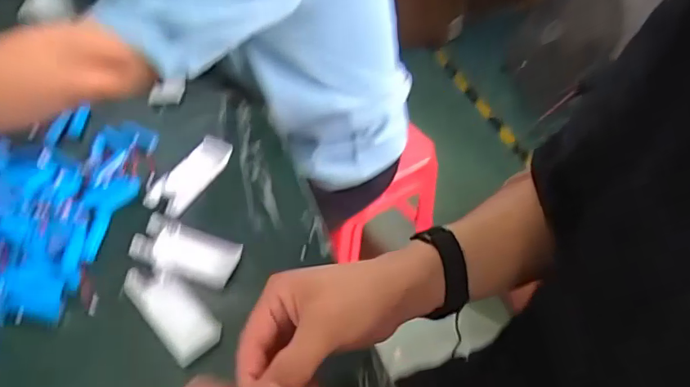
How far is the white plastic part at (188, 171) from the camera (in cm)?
55.3
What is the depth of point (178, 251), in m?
0.49
